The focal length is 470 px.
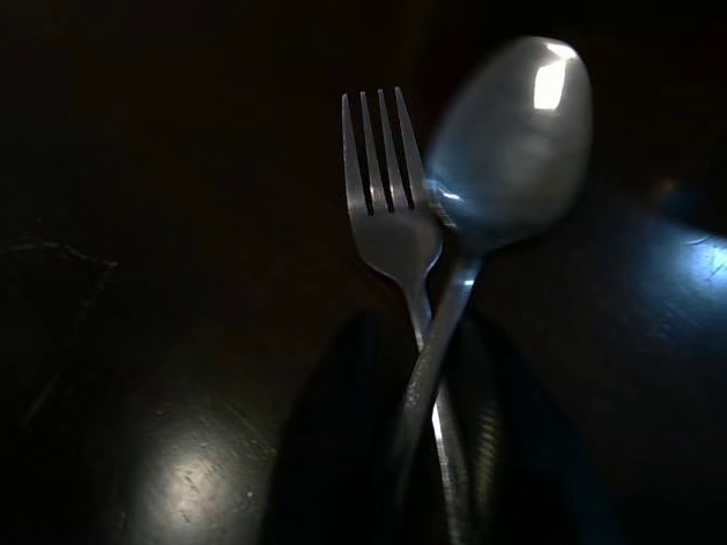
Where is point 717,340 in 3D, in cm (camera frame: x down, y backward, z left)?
(1.5, -10.1, -7.6)

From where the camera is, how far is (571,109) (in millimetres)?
110

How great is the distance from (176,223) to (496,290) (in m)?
0.08

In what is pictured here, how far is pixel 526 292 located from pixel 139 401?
0.289 feet

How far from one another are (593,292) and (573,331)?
0.038 feet

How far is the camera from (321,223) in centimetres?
12.0

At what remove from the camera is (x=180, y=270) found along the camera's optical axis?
11.4 centimetres

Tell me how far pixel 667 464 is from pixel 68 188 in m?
0.15

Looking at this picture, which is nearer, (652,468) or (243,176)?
(652,468)

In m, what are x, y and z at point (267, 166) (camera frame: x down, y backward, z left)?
(-0.029, -0.127, 0.026)

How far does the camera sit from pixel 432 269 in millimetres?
105

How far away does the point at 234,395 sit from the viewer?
0.10 m

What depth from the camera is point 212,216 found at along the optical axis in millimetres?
121

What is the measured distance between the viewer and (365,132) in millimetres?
116

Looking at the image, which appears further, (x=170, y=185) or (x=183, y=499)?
(x=170, y=185)

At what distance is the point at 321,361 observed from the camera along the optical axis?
85 millimetres

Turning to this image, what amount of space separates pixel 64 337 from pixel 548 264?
0.375ft

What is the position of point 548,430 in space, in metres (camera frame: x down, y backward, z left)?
(0.023, -0.068, -0.027)

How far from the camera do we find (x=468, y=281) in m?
0.10
